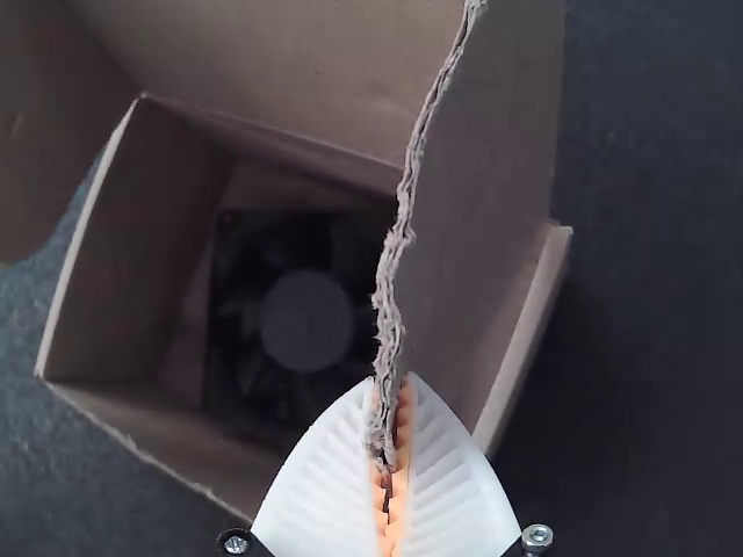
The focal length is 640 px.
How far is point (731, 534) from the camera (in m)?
0.230
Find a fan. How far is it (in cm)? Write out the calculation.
Location: (293, 342)
Opposite edges: (286, 449), (304, 211)
Apparent span = sqrt((304 - 286)**2 + (449 - 211)**2) = 239 px
True span ~ 10.7 cm
Depth = focal length * true span / apparent span = 640 * 10.7 / 239 = 28.7 cm
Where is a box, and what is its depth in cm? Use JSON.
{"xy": [274, 103], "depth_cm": 20.2}
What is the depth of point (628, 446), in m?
0.250
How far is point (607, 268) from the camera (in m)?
0.263
